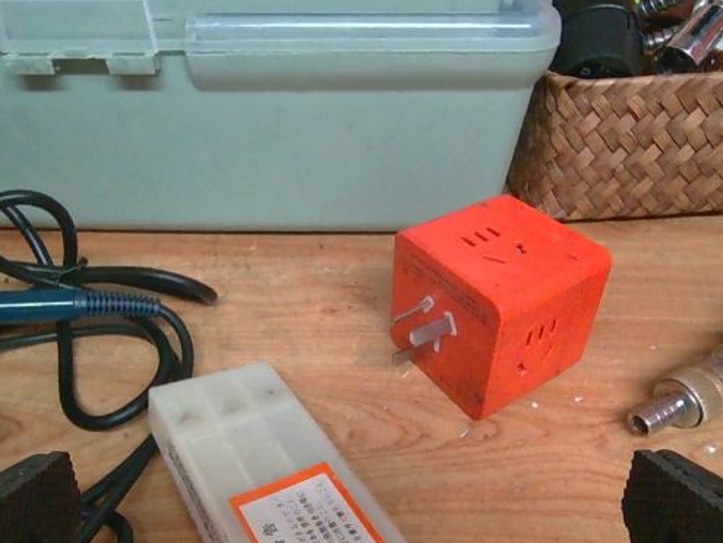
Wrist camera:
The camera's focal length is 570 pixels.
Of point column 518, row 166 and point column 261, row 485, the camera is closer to point column 261, row 485.
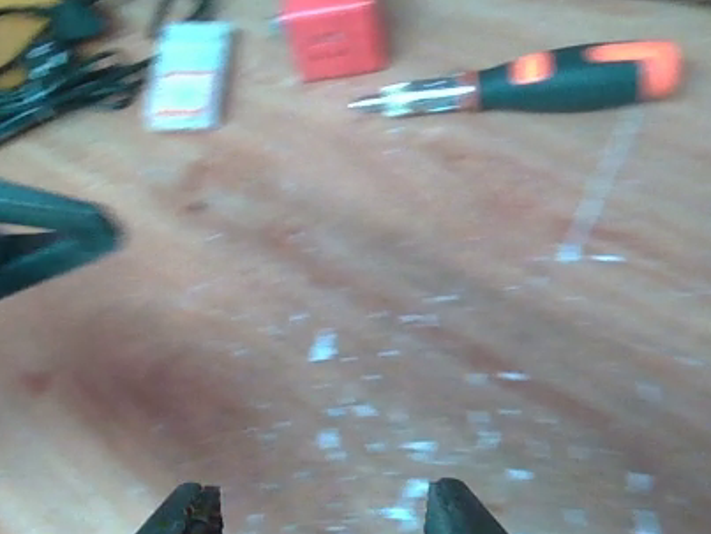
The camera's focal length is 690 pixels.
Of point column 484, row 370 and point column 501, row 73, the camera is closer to point column 484, row 370.
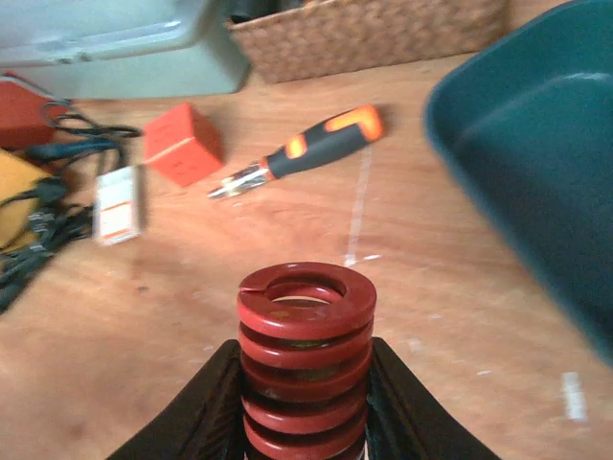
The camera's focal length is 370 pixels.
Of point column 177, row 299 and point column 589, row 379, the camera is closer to point column 589, row 379.
